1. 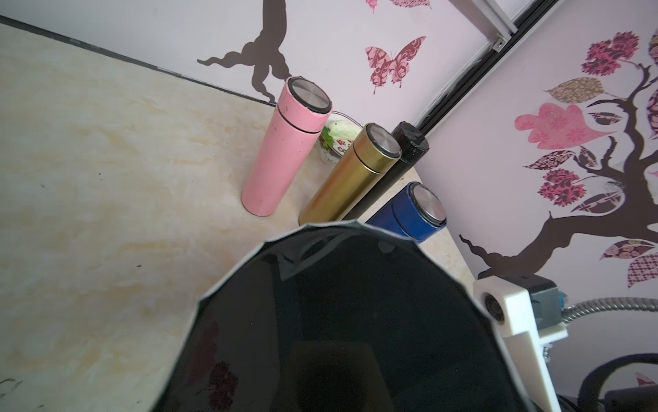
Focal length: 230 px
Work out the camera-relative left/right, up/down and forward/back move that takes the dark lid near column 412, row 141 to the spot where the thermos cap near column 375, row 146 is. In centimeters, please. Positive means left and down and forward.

(6.8, 2.1, -6.3)

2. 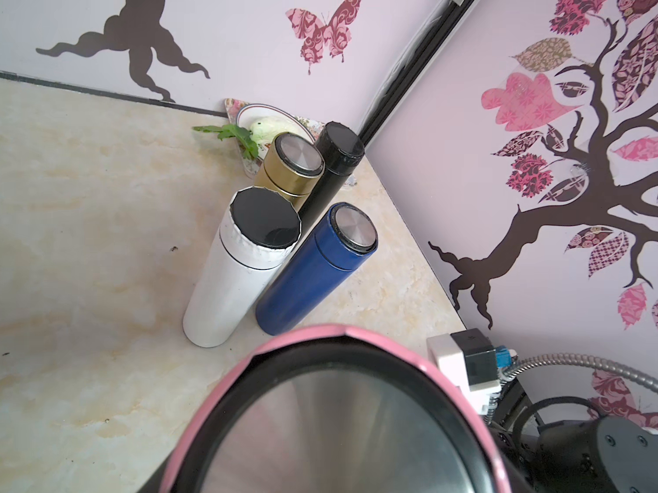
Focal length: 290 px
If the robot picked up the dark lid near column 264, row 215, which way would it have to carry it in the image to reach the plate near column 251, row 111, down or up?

up

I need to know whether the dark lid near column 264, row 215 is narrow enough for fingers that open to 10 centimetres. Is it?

Yes.

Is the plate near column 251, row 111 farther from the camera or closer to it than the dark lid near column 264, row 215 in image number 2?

farther

